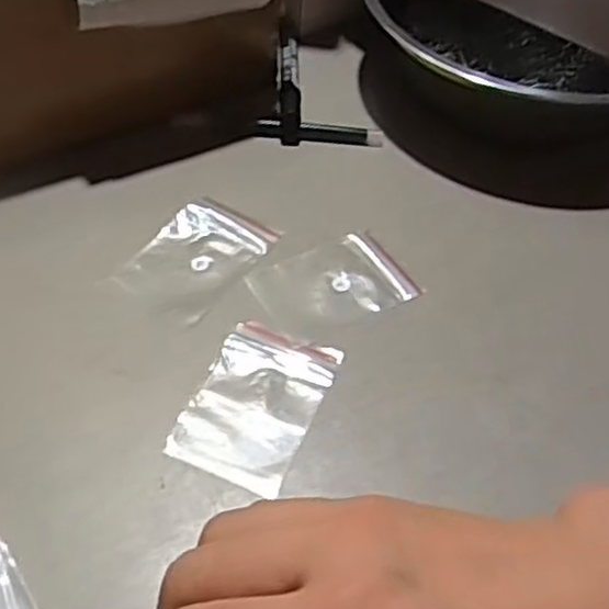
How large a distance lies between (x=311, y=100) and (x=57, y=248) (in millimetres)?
221

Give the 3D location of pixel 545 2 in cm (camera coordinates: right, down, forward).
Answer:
(16.1, -20.1, 50.6)

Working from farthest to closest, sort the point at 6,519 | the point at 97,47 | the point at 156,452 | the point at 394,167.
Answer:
the point at 394,167
the point at 97,47
the point at 156,452
the point at 6,519

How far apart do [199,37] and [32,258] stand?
0.598ft

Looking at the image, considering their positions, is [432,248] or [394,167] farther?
[394,167]

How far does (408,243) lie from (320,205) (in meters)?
0.06

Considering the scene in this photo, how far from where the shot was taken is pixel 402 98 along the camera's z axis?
0.61 meters

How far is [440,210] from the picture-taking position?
19.02 inches

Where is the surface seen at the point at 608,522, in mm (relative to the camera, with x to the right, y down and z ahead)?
(91, 65, 231)

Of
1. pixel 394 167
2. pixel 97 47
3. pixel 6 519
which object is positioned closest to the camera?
pixel 6 519

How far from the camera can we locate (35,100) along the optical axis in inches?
18.40

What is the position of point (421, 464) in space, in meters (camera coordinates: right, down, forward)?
(0.057, 0.077, 0.377)

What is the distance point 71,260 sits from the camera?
17.71 inches

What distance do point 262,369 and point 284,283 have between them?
63 millimetres

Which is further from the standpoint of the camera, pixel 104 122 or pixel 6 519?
pixel 104 122

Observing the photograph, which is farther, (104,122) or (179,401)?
(104,122)

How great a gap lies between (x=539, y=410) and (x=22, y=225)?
311 millimetres

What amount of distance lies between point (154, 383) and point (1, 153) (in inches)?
7.40

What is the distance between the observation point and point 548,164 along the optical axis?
562 mm

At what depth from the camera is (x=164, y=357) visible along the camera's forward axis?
1.357ft

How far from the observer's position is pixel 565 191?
559 mm

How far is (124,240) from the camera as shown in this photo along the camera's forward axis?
1.504 ft

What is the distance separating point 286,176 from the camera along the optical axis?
507 mm
